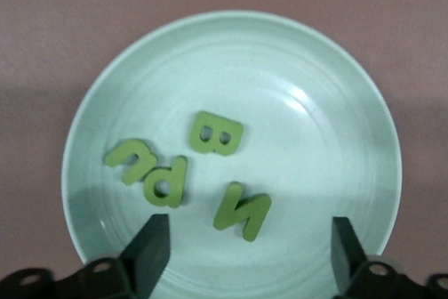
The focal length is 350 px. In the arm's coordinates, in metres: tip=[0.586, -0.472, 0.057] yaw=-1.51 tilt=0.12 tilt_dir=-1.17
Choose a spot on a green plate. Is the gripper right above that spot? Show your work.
Green plate: pixel (367, 121)
Spot straight below the gripper: (246, 203)
Gap right in the picture ≈ 0.076 m
Gap up in the picture ≈ 0.050 m
Picture right, in the arm's axes = (cos(yaw), sin(yaw)) = (cos(-1.51), sin(-1.51)) = (0.061, -0.998)
Picture up, in the arm's axes = (-sin(yaw), cos(yaw)) = (0.998, 0.061)
Move = gap right × picture right + gap up × picture up = 0.076 × (0.061, -0.998) + 0.050 × (0.998, 0.061) = (0.055, -0.073) m
New position = tip + move = (0.586, -0.472) + (0.055, -0.073) = (0.641, -0.545) m
Length of the move = √(0.055² + (-0.073)²) = 0.091 m
Lined up (within 0.02 m)? 0.091 ≥ 0.02, so no
